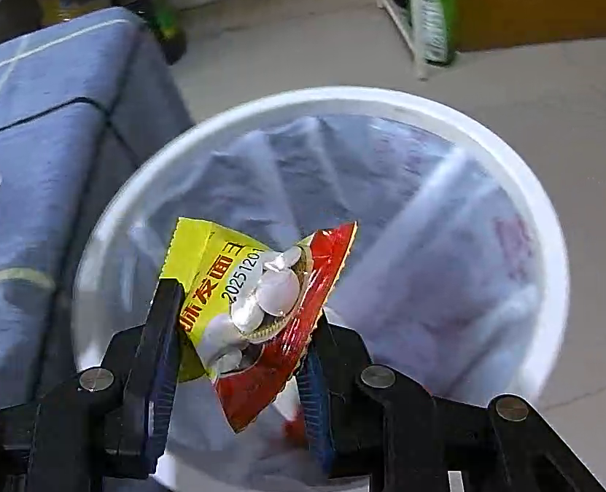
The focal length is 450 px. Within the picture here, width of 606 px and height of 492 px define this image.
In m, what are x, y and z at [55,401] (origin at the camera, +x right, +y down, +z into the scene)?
(-0.042, 0.030, 0.068)

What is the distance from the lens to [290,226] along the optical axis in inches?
13.12

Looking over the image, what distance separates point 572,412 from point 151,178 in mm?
567

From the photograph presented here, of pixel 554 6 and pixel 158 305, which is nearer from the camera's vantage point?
pixel 158 305

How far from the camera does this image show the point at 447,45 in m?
0.895

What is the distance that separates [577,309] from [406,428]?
63.2 cm

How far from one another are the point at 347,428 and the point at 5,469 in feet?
0.204

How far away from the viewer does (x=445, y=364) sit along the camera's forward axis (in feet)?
0.926

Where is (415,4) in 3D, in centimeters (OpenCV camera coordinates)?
(24.7, -47.8, 80.4)

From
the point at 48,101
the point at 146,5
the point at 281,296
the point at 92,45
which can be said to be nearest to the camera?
the point at 281,296

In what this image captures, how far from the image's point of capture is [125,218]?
0.796 feet

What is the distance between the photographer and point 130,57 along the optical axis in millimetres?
366

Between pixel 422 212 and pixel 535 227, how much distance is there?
3.50 inches

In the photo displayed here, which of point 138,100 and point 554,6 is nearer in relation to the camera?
point 138,100

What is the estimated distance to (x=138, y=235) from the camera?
250 millimetres

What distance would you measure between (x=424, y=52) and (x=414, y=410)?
3.150 feet

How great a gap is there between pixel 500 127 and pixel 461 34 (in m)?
0.277

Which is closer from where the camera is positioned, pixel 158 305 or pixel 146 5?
pixel 158 305

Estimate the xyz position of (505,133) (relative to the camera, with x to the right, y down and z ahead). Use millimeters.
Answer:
(402, -202, 795)

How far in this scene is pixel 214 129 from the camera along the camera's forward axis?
272 mm

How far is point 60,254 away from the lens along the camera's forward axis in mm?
218

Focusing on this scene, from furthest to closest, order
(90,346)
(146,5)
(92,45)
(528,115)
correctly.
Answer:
(146,5) > (528,115) > (92,45) > (90,346)

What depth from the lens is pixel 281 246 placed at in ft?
1.132
